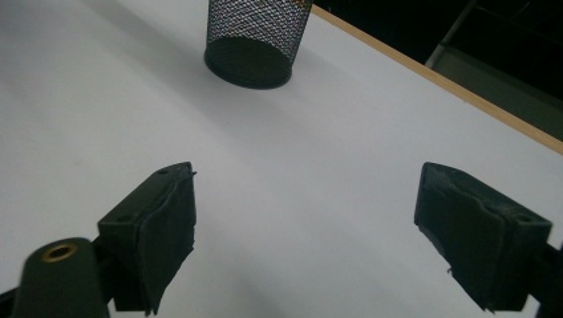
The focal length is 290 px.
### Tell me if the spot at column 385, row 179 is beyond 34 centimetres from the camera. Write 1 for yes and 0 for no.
0

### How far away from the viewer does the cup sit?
22.9 centimetres.

